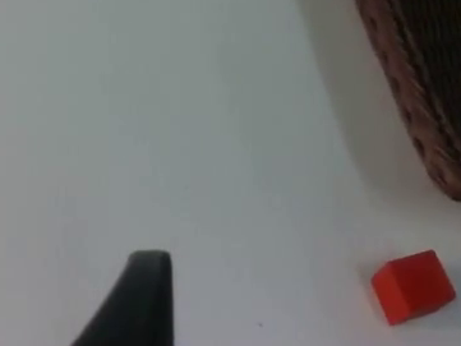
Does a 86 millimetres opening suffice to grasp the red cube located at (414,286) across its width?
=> Yes.
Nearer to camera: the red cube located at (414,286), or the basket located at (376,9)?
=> The red cube.
